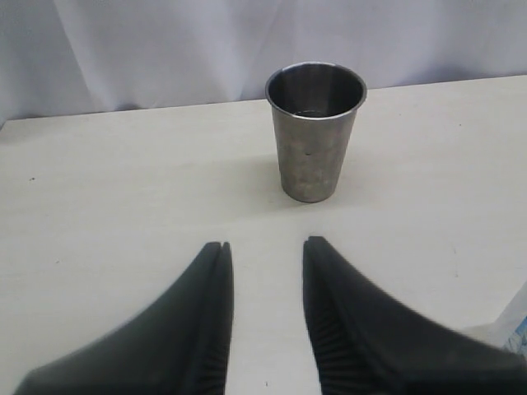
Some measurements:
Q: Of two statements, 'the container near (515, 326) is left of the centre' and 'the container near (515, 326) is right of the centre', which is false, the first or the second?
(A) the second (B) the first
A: (B) the first
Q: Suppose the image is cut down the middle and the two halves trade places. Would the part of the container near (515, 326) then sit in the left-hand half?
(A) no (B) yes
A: (B) yes
